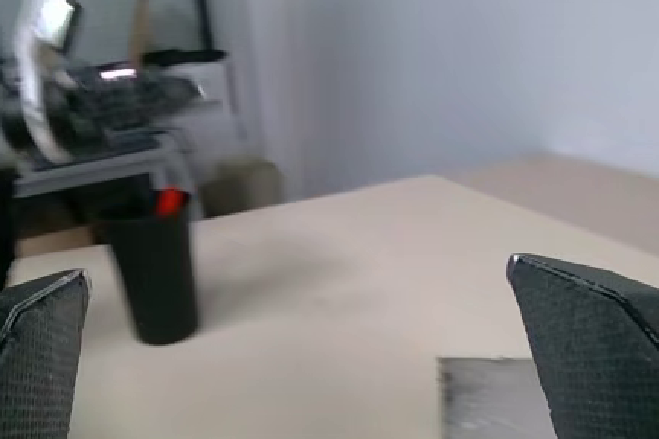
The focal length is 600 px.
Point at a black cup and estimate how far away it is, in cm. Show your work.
Location: (163, 313)
Edges: (121, 281), (193, 268)
Apparent size = √((193 - 121)² + (281 - 268)²) = 73 px
Real size ≈ 5.9 cm
Depth = focal length × real size / apparent size = 600 × 5.9 / 73 = 48.5 cm
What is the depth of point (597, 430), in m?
0.077
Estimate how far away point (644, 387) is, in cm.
6.8
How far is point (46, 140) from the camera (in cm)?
41.7
